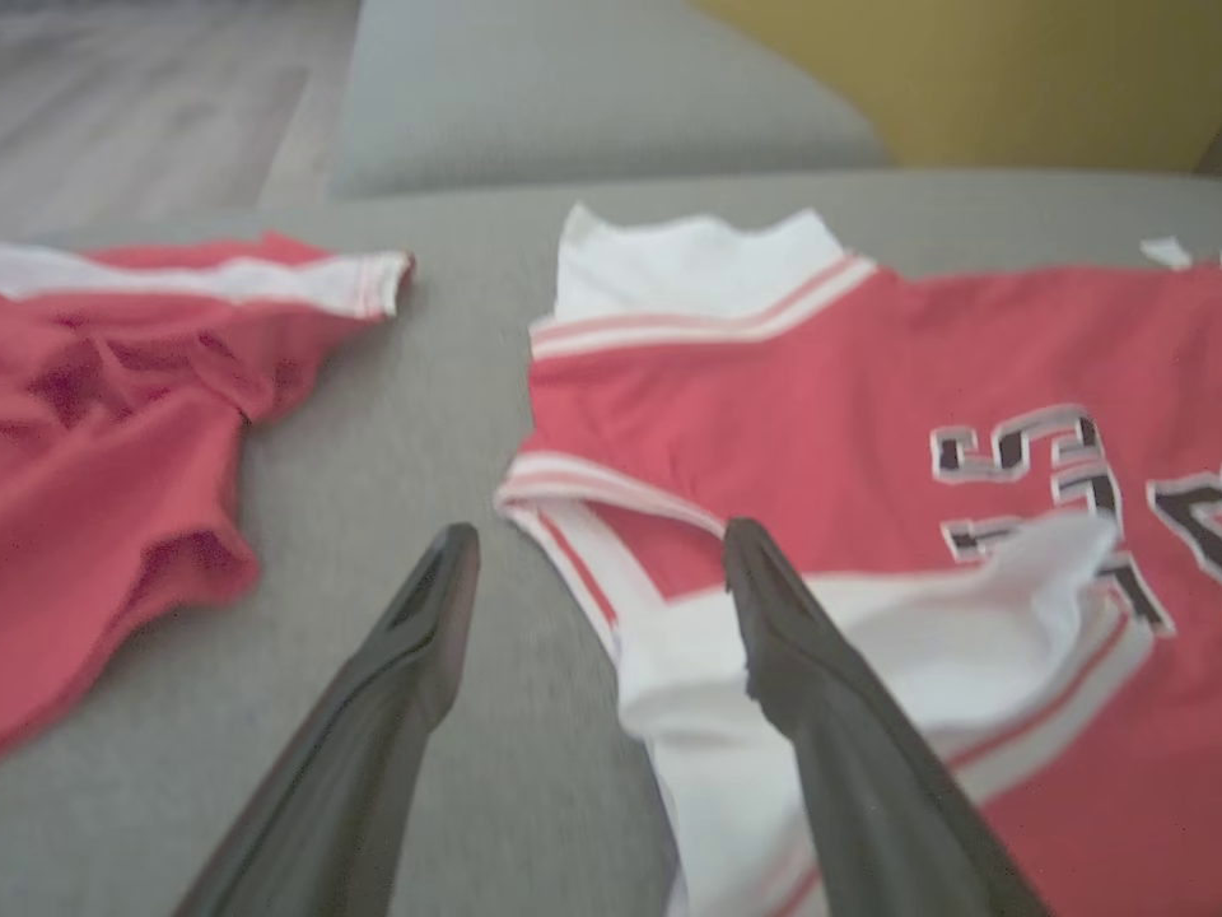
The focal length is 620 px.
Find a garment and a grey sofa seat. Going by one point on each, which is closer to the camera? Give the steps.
Garment: at (29, 386), depth ≈ 19.4 cm
Grey sofa seat: at (511, 91), depth ≈ 58.0 cm
Depths: 19.4 < 58.0
Closer to the camera: garment
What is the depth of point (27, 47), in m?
2.162
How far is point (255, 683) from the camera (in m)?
0.161
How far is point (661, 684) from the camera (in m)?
0.145
